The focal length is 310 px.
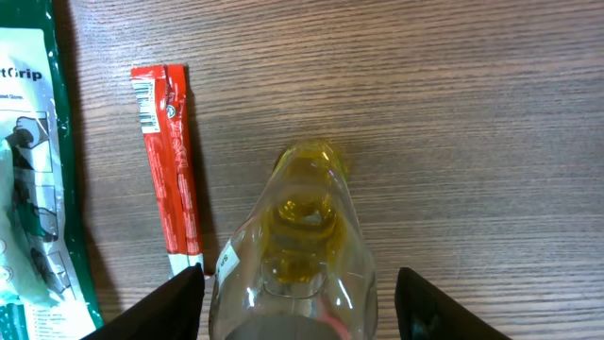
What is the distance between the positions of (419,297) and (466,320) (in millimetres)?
15

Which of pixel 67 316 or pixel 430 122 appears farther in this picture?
pixel 67 316

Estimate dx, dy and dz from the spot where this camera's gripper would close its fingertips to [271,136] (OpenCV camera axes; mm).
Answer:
(-17, -56, 100)

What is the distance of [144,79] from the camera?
7.27 inches

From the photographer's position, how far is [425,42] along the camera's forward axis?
6.83 inches

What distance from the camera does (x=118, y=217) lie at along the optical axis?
21.9 centimetres

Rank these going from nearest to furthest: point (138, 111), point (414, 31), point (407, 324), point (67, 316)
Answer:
point (407, 324) < point (414, 31) < point (138, 111) < point (67, 316)

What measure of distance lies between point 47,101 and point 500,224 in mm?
297

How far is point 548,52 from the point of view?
0.170 metres

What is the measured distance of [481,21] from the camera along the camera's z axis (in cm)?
16.8

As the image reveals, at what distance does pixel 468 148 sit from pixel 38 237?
28.3cm

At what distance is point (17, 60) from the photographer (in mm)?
179

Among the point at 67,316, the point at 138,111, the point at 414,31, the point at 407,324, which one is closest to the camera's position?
the point at 407,324

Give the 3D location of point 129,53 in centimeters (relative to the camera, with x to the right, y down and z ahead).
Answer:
(-10.5, -7.2, 18.8)

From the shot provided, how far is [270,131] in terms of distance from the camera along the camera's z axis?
7.63 inches

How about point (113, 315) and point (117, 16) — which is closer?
point (117, 16)

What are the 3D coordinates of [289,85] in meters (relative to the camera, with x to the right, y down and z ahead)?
(-0.006, -0.051, 0.186)

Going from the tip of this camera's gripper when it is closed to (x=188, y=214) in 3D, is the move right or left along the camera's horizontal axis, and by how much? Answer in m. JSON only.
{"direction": "left", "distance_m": 0.072}

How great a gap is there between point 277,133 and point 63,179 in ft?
0.474

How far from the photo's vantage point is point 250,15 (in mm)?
177

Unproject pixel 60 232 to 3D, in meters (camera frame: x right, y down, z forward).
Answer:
(-0.162, 0.043, 0.206)

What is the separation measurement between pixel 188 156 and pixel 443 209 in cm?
16.7

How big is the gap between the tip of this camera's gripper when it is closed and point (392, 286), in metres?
0.147

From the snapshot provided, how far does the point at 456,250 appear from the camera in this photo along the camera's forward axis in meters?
0.205

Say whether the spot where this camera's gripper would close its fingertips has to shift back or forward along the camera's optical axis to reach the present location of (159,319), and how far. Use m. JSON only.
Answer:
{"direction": "back", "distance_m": 0.028}

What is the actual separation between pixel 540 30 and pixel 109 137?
26.8 cm

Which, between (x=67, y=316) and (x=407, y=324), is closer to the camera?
(x=407, y=324)
